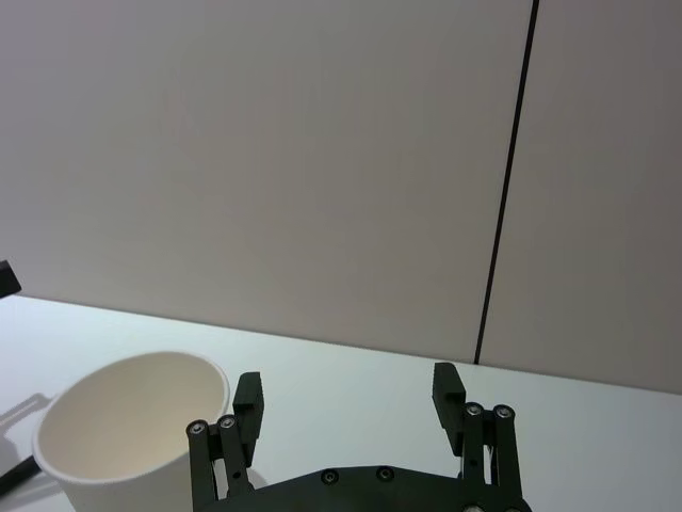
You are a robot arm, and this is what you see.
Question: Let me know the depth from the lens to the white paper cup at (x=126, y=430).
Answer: Around 0.245m.

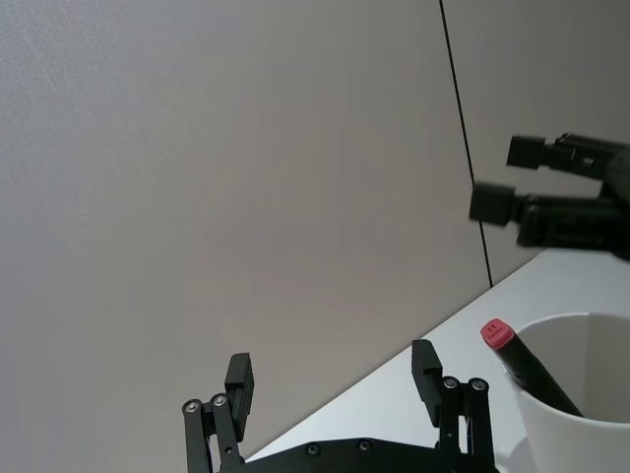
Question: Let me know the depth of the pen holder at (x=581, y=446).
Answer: Around 0.182m.

